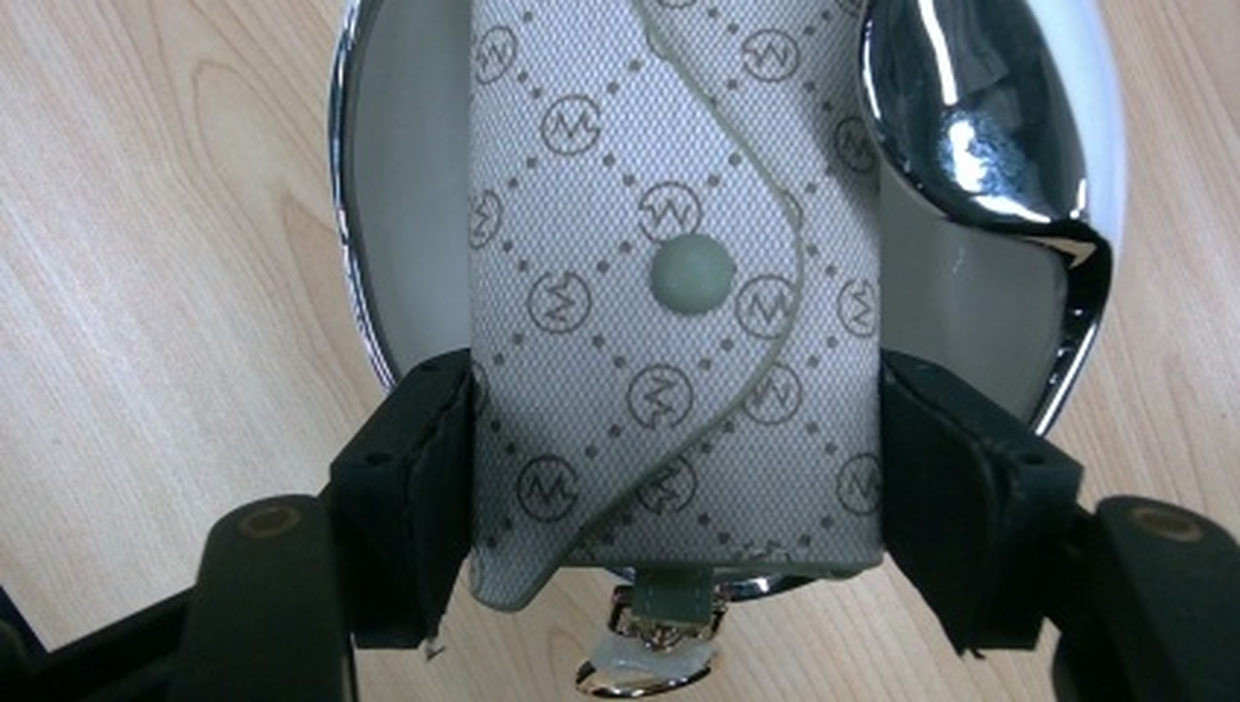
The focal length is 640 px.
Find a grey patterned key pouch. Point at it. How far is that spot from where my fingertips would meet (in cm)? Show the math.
Where the fingertips would meet: at (669, 387), depth ≈ 11.2 cm
Grey patterned key pouch: at (665, 293), depth ≈ 8.0 cm
Forward = object depth − fingertip depth = 8.0 − 11.2 = -3.2 cm
Right of the fingertips ≈ -0.3 cm
Down from the fingertips ≈ -1.4 cm
Straight-line distance = √(forward² + right² + down²) = √((-3.2)² + (-0.3)² + (-1.4)²) = 3.5 cm
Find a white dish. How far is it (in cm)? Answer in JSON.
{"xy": [402, 220], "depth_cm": 12.4}
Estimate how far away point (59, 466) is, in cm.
18.5
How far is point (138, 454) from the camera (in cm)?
18.6
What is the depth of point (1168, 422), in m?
0.212
